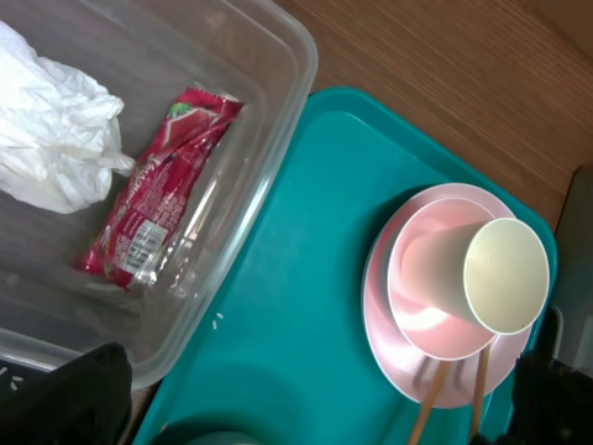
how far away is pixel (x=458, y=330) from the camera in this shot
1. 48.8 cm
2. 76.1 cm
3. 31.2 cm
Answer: 3
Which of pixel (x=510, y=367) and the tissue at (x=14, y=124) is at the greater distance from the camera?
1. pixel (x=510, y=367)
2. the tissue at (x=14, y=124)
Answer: 1
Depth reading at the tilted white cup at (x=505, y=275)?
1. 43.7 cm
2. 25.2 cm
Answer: 2
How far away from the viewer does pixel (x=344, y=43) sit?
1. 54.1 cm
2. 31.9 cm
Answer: 2
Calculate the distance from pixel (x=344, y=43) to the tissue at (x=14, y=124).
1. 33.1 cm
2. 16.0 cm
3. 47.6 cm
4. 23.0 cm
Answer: 4
